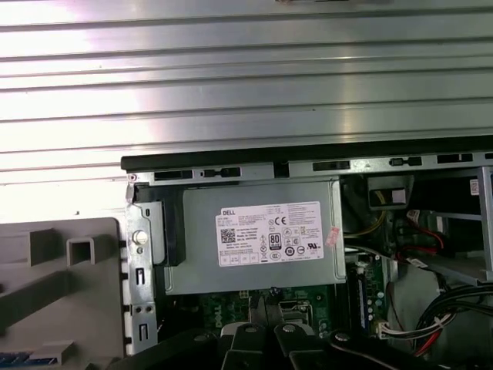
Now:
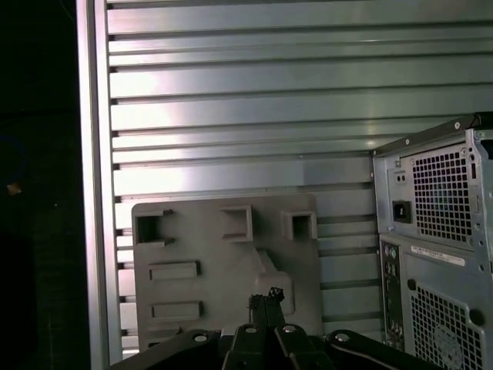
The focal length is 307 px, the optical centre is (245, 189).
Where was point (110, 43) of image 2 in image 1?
out of view
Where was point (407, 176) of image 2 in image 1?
hidden
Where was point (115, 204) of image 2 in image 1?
out of view
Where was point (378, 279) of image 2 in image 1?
hidden
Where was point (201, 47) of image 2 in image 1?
[11, 73]
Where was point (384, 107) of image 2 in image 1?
[191, 131]
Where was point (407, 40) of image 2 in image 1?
[218, 63]
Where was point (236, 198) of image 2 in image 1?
[40, 222]
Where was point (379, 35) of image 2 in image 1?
[189, 59]
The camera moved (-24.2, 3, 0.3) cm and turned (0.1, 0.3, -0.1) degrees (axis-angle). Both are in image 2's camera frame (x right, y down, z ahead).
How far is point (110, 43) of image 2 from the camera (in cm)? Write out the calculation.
Same point in image 1: out of view, so can't triangulate
Depth by eye ≈ 37.3 cm
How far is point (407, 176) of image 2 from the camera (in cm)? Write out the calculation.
Same point in image 1: hidden, so can't triangulate
Depth by eye ≈ 32.1 cm
